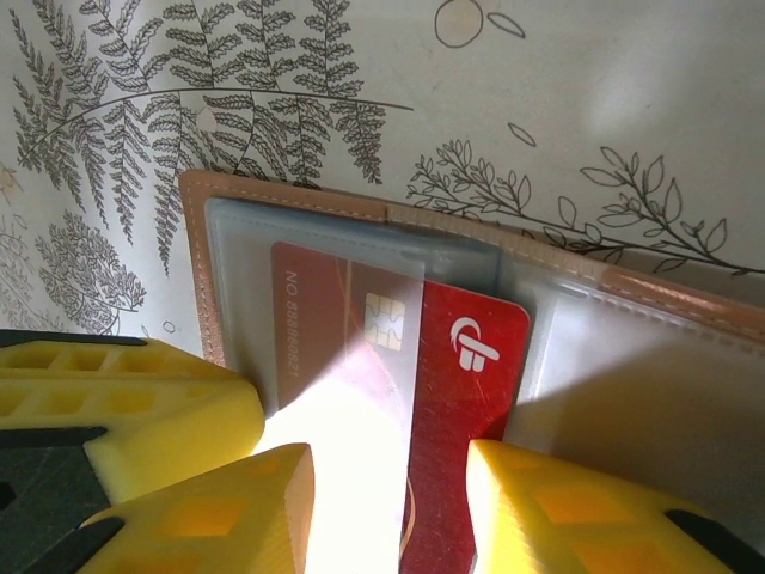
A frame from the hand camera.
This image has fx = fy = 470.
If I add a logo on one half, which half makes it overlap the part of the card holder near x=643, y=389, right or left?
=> Right.
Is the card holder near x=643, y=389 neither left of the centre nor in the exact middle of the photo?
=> Yes.
